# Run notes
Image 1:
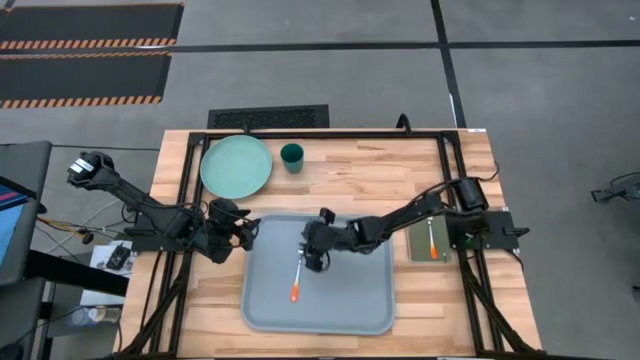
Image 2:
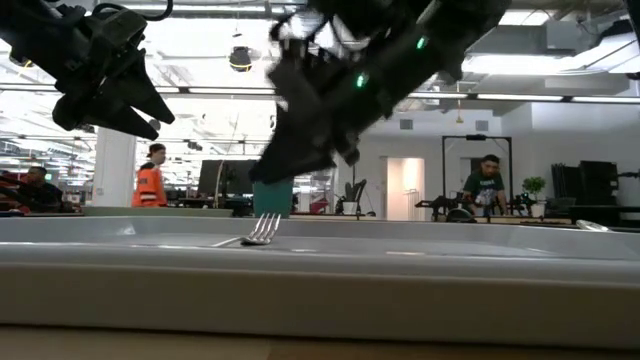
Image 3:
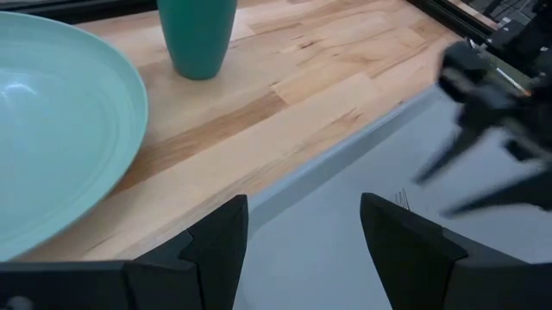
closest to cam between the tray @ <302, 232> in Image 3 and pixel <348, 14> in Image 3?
the tray @ <302, 232> in Image 3
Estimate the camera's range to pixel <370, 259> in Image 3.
9.4 inches
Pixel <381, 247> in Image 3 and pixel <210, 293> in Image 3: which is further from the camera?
pixel <381, 247> in Image 3
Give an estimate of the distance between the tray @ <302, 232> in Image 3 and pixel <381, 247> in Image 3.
6.1 inches
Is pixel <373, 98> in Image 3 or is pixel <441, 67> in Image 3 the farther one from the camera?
pixel <373, 98> in Image 3
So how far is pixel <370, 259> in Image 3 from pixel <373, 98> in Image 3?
8.7 inches
